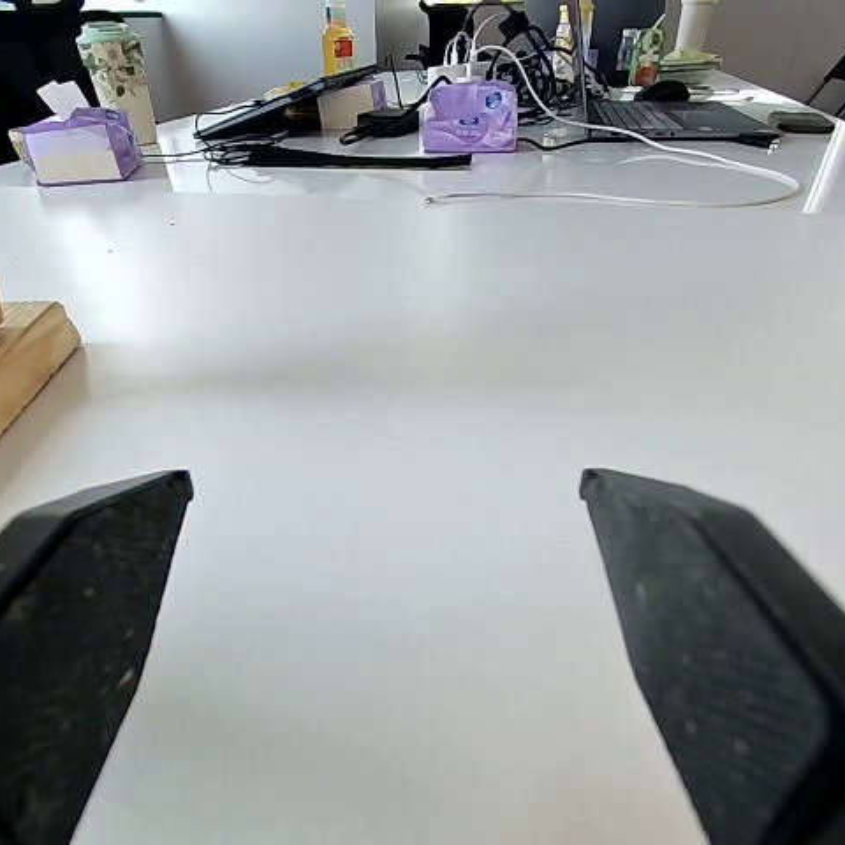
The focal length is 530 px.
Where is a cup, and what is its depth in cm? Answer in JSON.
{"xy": [111, 53], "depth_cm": 73.3}
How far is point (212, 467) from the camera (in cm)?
20.7
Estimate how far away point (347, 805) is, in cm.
11.5
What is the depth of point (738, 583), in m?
0.060
